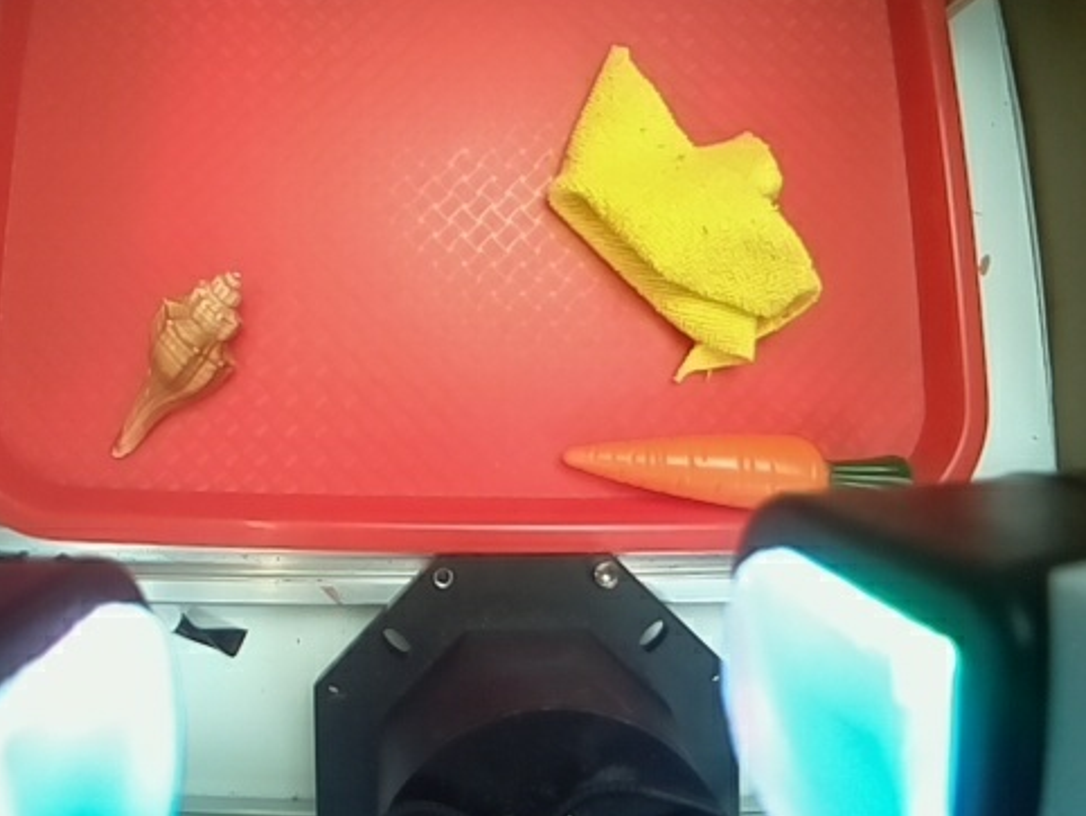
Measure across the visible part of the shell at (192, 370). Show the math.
Physical size ≈ 2.8 cm
Edge pixels: (149, 356), (220, 379)
Size in pixels = √((220 - 149)² + (379 - 356)²) = 75 px
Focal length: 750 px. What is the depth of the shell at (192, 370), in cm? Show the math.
Distance from the camera = focal length · physical size / size in pixels = 750 · 2.8 / 75 = 28.0 cm
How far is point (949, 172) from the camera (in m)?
0.31
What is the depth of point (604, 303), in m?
0.31
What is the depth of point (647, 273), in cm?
30.8
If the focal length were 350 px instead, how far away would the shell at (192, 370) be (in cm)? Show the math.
Distance from the camera = focal length · physical size / size in pixels = 350 · 2.8 / 75 = 13.1 cm
